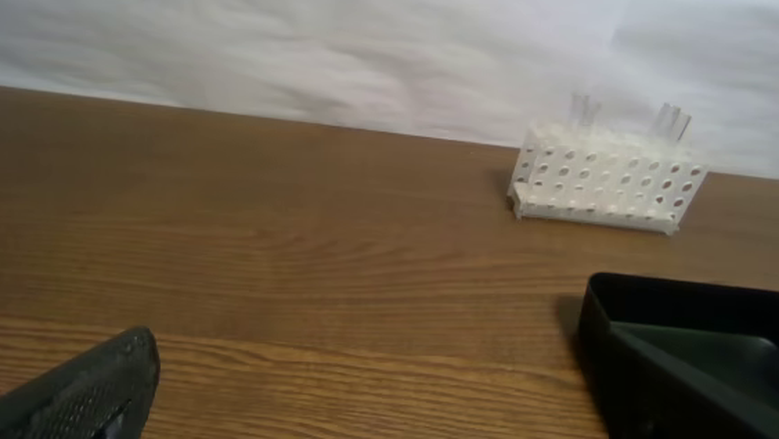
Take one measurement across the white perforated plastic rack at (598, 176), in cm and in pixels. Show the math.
Actual size ≈ 18.9 cm
Edge pixels: (520, 153), (706, 173)
Size in pixels = √((706 - 520)² + (173 - 153)²) = 187 px
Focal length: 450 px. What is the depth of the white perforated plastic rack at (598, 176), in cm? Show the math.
Distance from the camera = focal length × actual size / size in pixels = 450 × 18.9 / 187 = 45.5 cm
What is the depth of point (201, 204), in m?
0.442
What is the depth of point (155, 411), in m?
0.257
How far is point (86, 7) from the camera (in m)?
0.575
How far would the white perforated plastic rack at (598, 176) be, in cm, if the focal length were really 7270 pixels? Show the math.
Distance from the camera = focal length × actual size / size in pixels = 7270 × 18.9 / 187 = 734.8 cm
